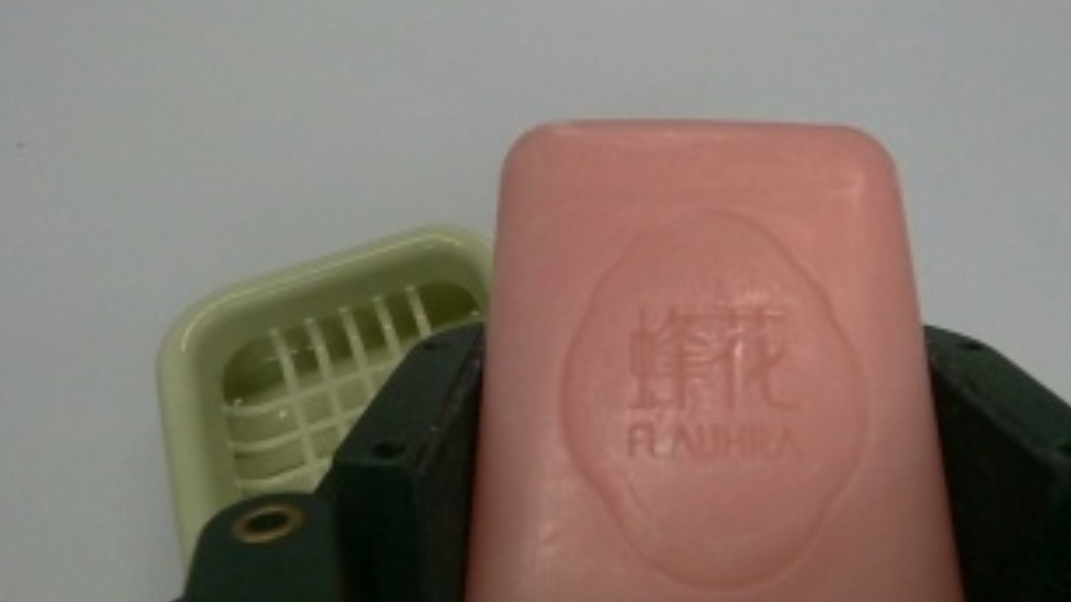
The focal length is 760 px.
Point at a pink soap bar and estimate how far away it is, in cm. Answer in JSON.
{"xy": [719, 600], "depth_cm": 7.2}
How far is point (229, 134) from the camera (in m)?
0.247
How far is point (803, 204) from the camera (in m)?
0.087
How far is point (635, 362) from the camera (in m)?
0.080
